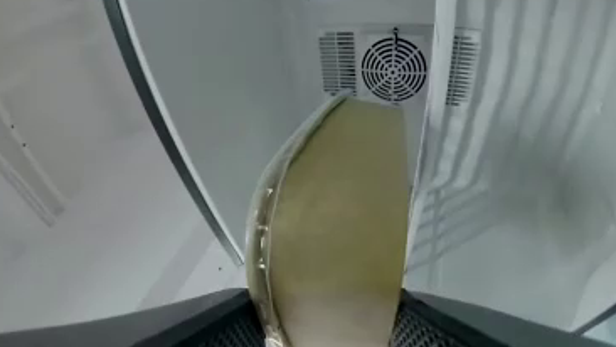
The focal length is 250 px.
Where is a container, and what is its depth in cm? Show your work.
Location: (335, 238)
Edge pixels: (249, 221), (407, 236)
Span in pixels = sqrt((407 - 249)^2 + (236 - 221)^2) = 159 px
Actual span ≈ 4.9 cm
Distance from the camera = focal length * actual span / span in pixels = 250 * 4.9 / 159 = 7.7 cm
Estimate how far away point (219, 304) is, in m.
0.07
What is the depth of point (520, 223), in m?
0.30
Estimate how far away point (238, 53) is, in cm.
22.9
